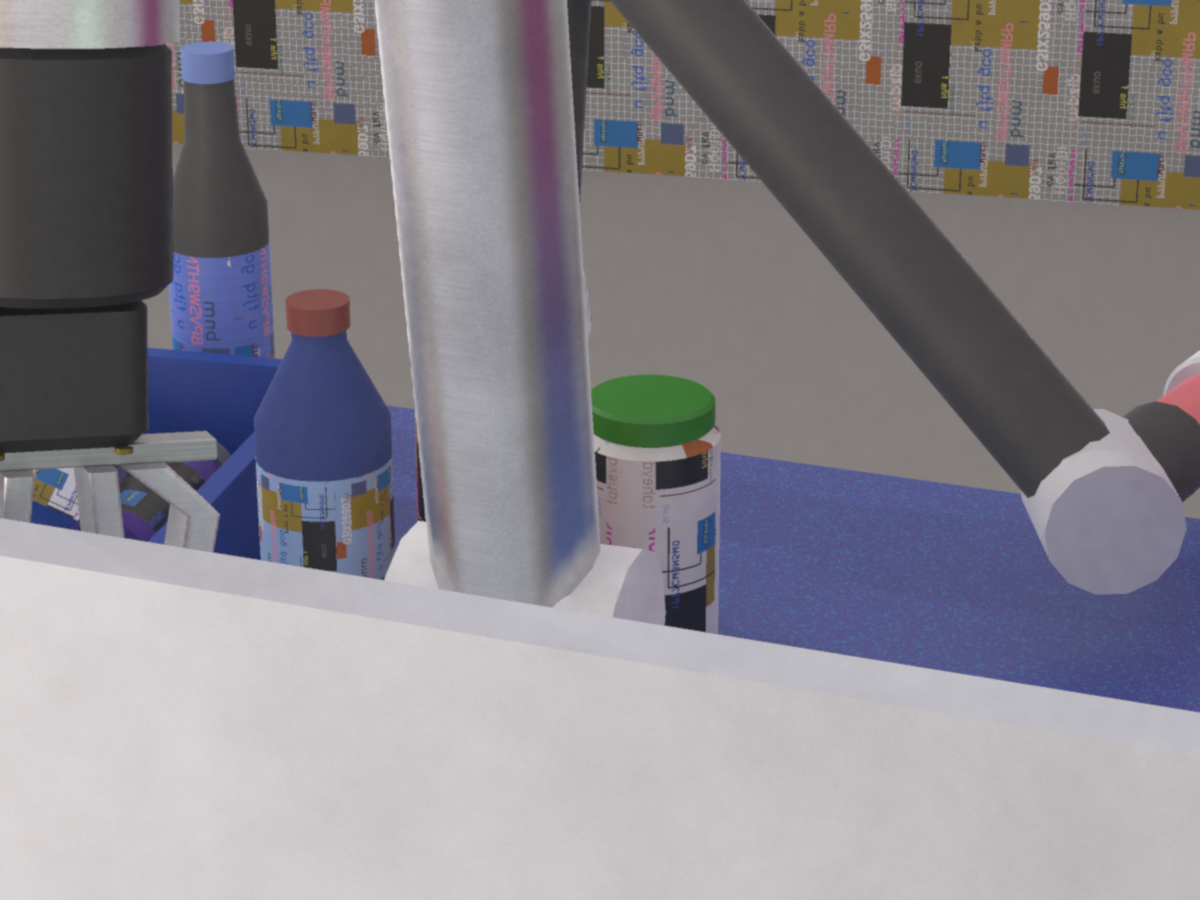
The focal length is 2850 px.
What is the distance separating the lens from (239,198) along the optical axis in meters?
1.640

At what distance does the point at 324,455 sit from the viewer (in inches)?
52.27

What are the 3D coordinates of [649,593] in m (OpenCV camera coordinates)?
(0.020, 0.059, 1.180)

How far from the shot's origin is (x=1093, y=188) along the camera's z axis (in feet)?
15.544

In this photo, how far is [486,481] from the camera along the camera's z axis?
1101mm

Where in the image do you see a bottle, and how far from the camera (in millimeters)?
[218, 220], 1636 millimeters

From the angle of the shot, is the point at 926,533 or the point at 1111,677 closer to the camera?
the point at 1111,677

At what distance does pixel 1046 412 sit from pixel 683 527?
18.7 cm

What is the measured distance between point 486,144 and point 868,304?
0.447 m

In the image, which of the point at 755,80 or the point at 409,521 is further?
the point at 409,521

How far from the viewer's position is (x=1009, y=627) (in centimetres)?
145.3

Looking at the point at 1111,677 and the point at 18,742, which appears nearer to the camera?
the point at 18,742

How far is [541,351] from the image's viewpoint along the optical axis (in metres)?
1.077

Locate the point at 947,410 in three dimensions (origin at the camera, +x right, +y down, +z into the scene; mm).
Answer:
(472, -54, 3875)

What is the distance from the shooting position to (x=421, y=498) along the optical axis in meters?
1.431

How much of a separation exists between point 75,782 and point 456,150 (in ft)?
1.216

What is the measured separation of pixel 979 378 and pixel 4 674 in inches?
30.34

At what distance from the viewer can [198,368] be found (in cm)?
160.4
